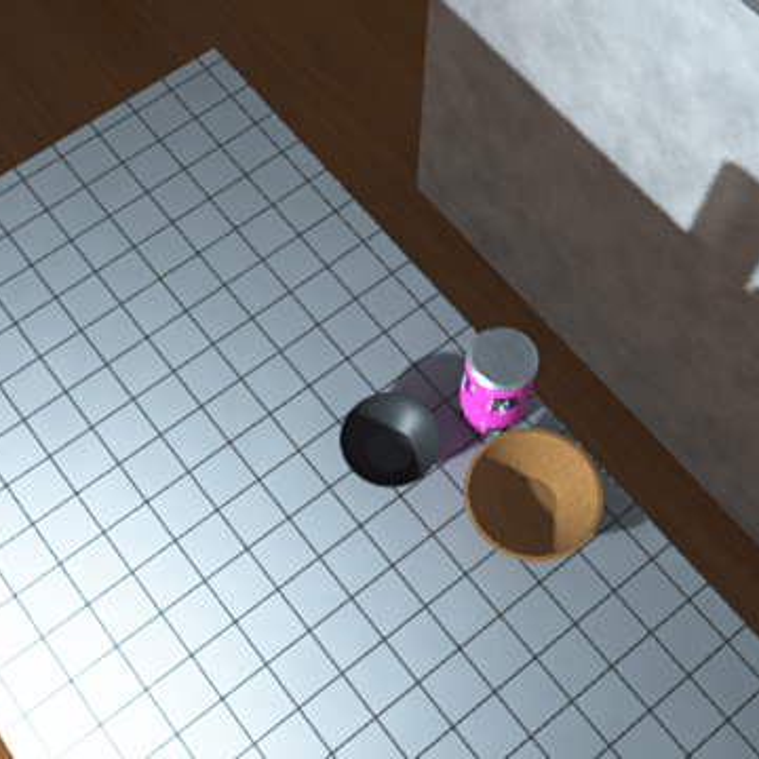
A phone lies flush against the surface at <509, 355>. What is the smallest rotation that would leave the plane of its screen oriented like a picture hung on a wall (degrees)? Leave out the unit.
90
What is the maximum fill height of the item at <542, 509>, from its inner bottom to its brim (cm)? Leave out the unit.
3.2
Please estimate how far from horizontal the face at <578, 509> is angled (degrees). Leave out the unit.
41
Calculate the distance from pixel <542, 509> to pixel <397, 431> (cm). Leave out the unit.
16.5
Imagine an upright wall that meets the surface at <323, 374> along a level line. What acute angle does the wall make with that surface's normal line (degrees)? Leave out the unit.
0
